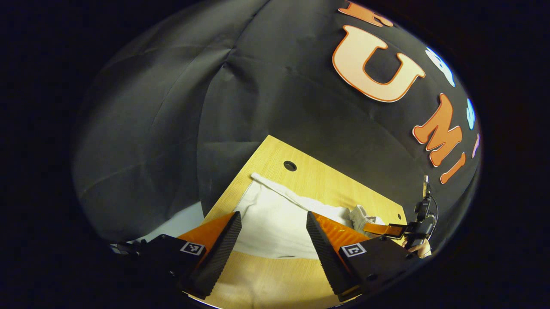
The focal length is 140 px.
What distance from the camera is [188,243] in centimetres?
6.3

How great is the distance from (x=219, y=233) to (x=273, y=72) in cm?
43.6

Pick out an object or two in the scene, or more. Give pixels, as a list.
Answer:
- table (275, 274)
- white trousers (275, 222)

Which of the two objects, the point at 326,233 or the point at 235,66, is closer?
the point at 326,233

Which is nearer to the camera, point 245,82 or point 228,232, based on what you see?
point 228,232

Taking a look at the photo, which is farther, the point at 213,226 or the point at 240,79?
the point at 240,79

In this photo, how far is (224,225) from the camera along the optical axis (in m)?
0.11

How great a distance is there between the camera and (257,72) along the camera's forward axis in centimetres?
34.5

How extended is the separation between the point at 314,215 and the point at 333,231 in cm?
3.8

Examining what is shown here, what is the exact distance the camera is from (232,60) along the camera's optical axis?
31.0 cm

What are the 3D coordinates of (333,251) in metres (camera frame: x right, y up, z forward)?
(0.042, -0.075, 0.069)

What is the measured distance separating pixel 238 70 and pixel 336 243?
0.50 metres

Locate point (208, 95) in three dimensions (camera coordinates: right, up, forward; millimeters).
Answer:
(-241, 258, 411)

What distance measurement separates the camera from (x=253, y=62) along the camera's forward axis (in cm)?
31.9

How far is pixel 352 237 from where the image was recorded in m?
0.08

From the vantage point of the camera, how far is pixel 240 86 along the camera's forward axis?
0.39 meters

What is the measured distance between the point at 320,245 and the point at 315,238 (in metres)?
0.02

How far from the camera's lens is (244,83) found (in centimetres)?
38.0
